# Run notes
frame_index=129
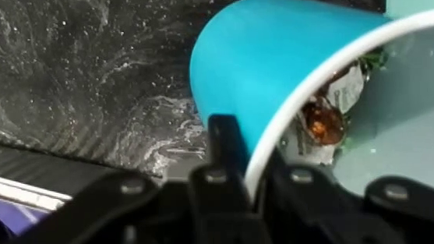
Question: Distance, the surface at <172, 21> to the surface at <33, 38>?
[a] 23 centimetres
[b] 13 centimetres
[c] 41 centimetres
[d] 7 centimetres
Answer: b

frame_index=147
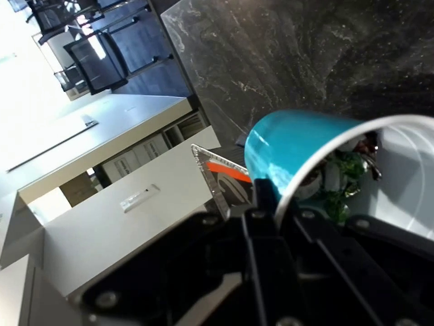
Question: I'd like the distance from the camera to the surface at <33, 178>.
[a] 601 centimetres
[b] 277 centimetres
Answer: b

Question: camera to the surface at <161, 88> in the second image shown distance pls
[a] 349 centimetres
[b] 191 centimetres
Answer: a

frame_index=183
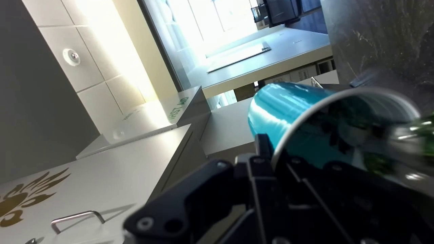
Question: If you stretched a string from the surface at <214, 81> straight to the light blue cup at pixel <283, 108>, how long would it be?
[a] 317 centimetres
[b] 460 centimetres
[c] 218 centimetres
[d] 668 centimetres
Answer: a

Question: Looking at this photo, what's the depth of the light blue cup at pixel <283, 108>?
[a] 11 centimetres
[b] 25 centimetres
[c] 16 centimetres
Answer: c

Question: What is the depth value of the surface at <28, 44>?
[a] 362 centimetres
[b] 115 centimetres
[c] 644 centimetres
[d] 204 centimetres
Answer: b

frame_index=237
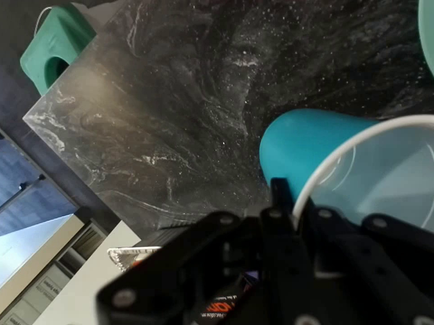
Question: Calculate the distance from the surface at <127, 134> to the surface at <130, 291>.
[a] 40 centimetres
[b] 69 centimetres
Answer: a

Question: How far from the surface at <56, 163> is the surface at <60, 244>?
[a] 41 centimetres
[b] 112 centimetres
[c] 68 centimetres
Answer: c

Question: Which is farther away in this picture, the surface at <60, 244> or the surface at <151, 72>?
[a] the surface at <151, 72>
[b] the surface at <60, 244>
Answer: b

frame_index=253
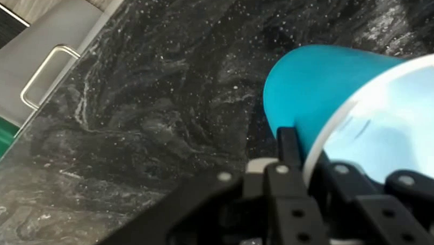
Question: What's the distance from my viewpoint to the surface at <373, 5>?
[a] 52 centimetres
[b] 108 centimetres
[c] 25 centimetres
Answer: c

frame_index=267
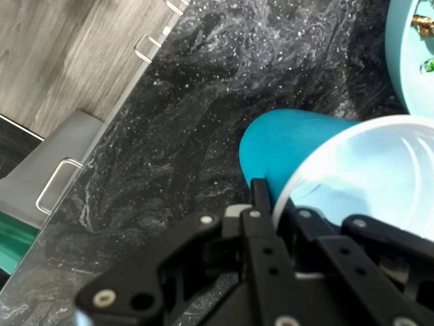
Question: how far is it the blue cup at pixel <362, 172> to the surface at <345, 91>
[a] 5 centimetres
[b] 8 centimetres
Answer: b

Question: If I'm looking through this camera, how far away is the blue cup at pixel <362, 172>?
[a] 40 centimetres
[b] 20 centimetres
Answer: b

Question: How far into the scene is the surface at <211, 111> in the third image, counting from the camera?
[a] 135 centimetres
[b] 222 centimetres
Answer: a

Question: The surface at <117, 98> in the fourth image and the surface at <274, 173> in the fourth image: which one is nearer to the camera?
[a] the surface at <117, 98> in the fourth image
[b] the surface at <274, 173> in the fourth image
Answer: b

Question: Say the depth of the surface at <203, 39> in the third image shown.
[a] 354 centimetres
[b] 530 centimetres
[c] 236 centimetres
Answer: b

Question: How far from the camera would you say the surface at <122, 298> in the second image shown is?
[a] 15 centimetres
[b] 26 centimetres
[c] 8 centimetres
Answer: c

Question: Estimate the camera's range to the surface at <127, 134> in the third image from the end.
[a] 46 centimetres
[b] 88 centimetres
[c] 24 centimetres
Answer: a

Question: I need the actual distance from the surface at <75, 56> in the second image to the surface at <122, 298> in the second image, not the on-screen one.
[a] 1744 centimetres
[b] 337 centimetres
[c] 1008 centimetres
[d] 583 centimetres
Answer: b

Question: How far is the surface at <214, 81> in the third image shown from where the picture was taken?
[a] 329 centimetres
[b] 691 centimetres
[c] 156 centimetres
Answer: a

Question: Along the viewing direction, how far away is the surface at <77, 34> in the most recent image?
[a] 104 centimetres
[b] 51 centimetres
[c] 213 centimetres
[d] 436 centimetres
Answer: a

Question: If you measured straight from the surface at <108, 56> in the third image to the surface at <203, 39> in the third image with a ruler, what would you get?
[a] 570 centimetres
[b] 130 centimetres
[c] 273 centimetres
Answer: c

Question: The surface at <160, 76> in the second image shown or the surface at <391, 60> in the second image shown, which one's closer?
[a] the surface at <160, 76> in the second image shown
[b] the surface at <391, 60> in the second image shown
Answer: b

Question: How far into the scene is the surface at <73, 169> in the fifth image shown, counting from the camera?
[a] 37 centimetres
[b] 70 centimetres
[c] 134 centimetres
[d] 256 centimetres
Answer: a

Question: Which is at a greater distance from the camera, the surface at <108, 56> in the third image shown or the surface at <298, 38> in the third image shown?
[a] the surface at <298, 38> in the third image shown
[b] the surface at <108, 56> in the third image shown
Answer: a

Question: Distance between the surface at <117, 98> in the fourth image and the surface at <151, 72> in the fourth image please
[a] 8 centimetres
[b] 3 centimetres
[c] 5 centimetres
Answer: a

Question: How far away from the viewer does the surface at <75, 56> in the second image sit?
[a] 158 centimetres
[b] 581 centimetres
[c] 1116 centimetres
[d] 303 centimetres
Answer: d

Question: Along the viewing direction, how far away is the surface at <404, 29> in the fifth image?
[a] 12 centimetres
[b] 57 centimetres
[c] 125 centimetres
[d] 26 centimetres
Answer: d

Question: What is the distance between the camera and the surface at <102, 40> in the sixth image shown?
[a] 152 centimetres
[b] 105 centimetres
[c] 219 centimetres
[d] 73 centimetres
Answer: b

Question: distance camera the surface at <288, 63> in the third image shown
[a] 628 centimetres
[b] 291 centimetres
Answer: b

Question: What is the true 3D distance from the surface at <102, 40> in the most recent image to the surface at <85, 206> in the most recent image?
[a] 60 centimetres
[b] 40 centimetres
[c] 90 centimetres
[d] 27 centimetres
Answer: c

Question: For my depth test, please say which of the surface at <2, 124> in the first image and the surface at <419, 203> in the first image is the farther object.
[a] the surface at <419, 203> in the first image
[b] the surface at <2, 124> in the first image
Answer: b

